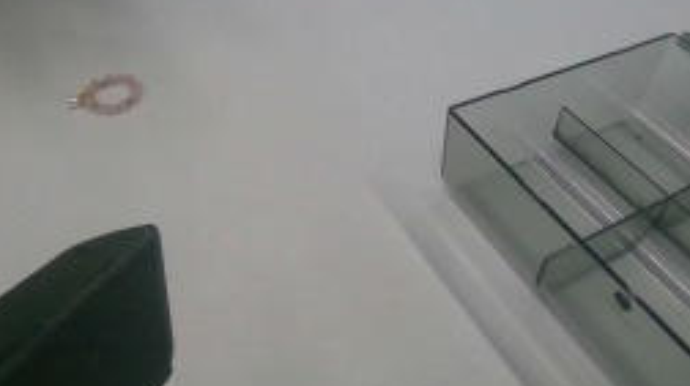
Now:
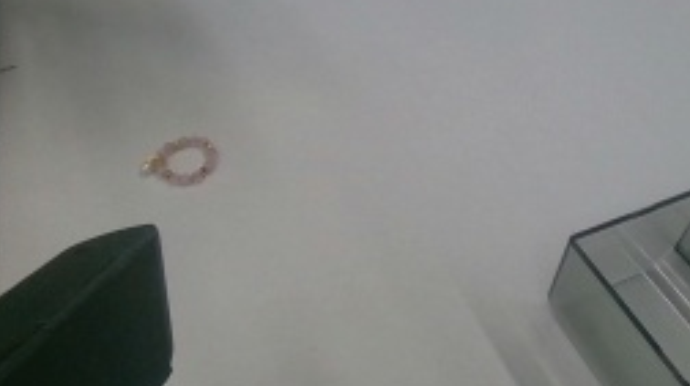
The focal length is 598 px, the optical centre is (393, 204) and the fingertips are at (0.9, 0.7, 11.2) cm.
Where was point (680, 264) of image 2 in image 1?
[563, 151]
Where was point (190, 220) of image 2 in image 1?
[118, 142]
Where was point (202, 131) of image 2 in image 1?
[126, 70]
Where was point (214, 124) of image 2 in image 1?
[139, 64]
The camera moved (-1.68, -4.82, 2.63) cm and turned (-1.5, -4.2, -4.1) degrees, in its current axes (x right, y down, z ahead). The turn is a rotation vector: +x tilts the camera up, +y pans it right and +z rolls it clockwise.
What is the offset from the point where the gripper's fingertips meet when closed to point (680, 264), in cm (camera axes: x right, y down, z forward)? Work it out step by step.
Same point in image 1: (563, 151)
Lens distortion: small
Corrected for the turn = (563, 151) rotated by (1.5, 4.2, 4.1) degrees = (616, 148)
Disparity in y = 148 - 264 = -116 px
Pixels from centre = 148 - 204 = -56 px
Depth = (focal length * move down - pixels from centre * move ahead) / disparity = (598 * (-4.82) - (-56) * 2.63) / (-116) = (-2882.36 - (-147.28)) / (-116) = -2735.08 / (-116) = 23.6 cm
Right of the camera = (x - centre x) * depth / focal length = (680 - 393) * 23.6 / 598 = 11.3 cm
Down from the camera = (y - centre y) * depth / focal length = (264 - 204) * 23.6 / 598 = 2.4 cm
From the fingertips = (right, down, depth) - fingertips = (11.3, 2.4, 23.6) - (0.9, 0.7, 11.2) = (10.4, 1.7, 12.4) cm
Is that point where the fingertips would close? no
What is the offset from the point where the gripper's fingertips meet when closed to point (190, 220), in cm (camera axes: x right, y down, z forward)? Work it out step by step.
Same point in image 1: (118, 142)
Lens distortion: small
Corrected for the turn = (118, 142) rotated by (1.5, 4.2, 4.1) degrees = (174, 111)
Disparity in y = 111 - 220 = -109 px
Pixels from centre = 111 - 204 = -93 px
Depth = (focal length * move down - pixels from centre * move ahead) / disparity = (598 * (-4.82) - (-93) * 2.63) / (-109) = (-2882.36 - (-244.59)) / (-109) = -2637.77 / (-109) = 24.2 cm
Right of the camera = (x - centre x) * depth / focal length = (190 - 393) * 24.2 / 598 = -8.2 cm
Down from the camera = (y - centre y) * depth / focal length = (220 - 204) * 24.2 / 598 = 0.6 cm
From the fingertips = (right, down, depth) - fingertips = (-8.2, 0.6, 24.2) - (0.9, 0.7, 11.2) = (-9.1, -0.1, 13.0) cm
Is that point where the fingertips would close? no
